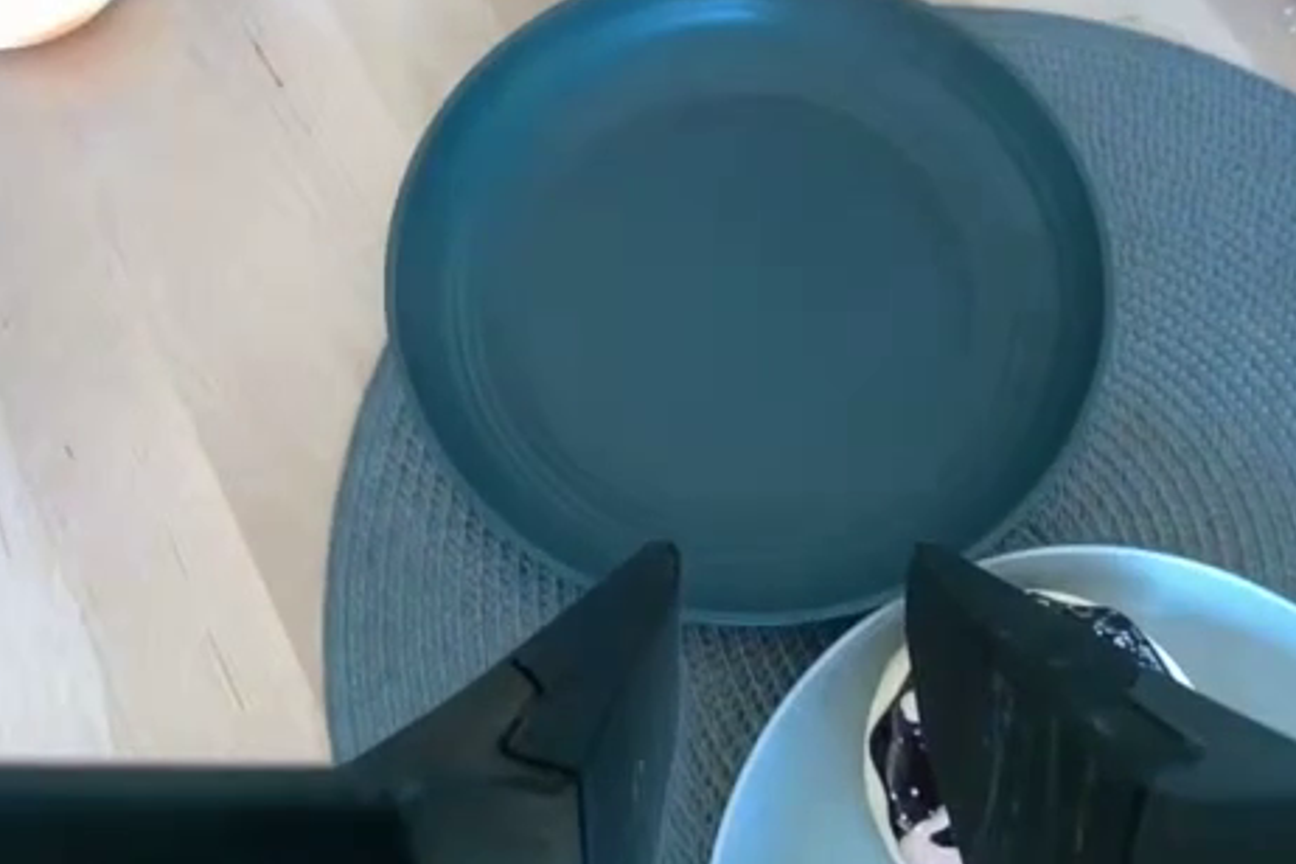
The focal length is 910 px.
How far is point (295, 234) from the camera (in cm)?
27.9
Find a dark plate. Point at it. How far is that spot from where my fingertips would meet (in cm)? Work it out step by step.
Where the fingertips would meet: at (796, 614), depth ≈ 10.9 cm
Dark plate: at (747, 270), depth ≈ 27.0 cm
Forward = object depth - fingertip depth = 27.0 - 10.9 = 16.1 cm
Right of the fingertips ≈ 0.1 cm
Down from the fingertips ≈ -7.5 cm
Straight-line distance = √(forward² + right² + down²) = √(16.1² + 0.1² + (-7.5)²) = 17.8 cm
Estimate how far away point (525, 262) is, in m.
0.265
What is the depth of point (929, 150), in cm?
27.4
